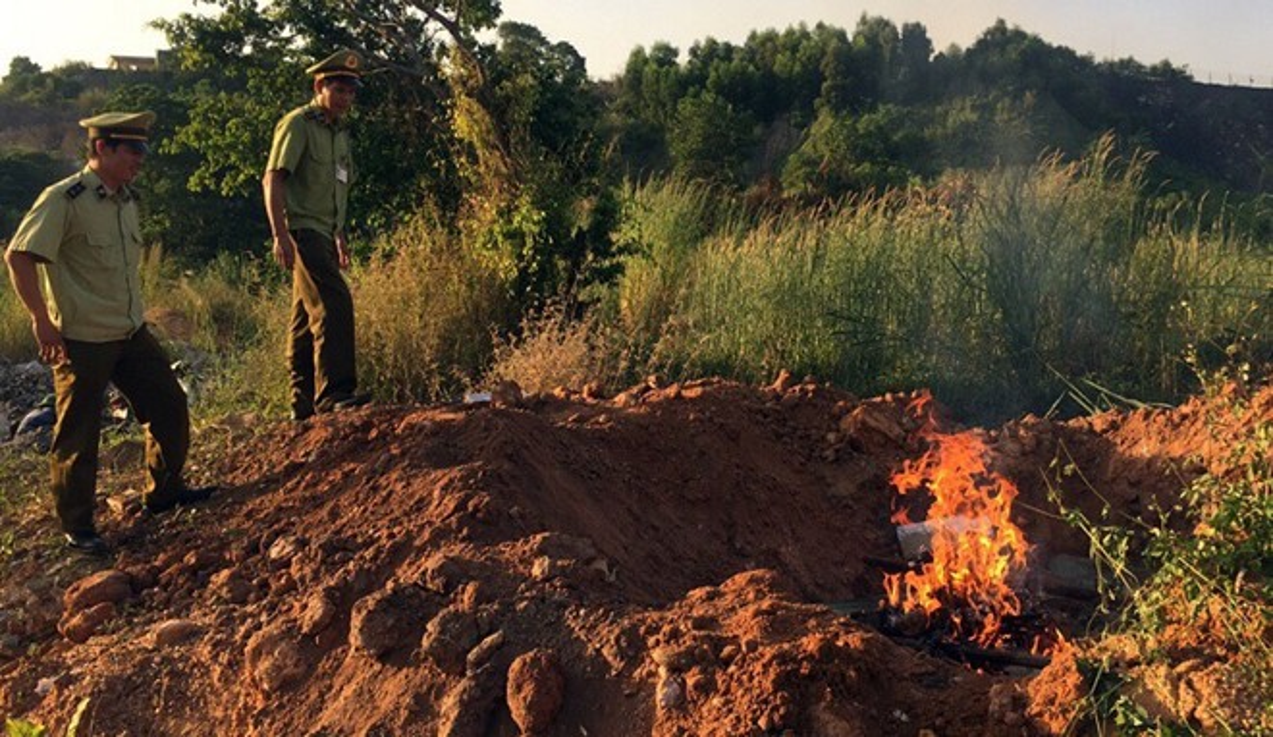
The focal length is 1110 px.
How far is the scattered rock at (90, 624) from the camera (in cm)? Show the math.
Edge pixels: (61, 635), (115, 605)
Real size ≈ 24.6 cm
Size in the image = √((115 - 61)² + (635 - 605)²) = 62 px
Distance = focal length · real size / size in the image = 1110 · 24.6 / 62 = 440.4 cm
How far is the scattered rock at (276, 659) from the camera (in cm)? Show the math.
Edge pixels: (276, 624), (276, 693)
Real size ≈ 23.7 cm
Size in the image = 693 - 624 = 69 px
Distance = focal length · real size / size in the image = 1110 · 23.7 / 69 = 381.3 cm
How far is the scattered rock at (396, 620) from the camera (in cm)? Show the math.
Edge pixels: (352, 649), (430, 594)
Real size ≈ 31.8 cm
Size in the image = √((430 - 352)² + (649 - 594)²) = 95 px
Distance = focal length · real size / size in the image = 1110 · 31.8 / 95 = 371.6 cm
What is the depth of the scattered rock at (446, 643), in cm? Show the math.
Edge pixels: (470, 611), (435, 667)
Real size ≈ 21.0 cm
Size in the image = √((470 - 435)² + (667 - 611)²) = 66 px
Distance = focal length · real size / size in the image = 1110 · 21.0 / 66 = 353.2 cm
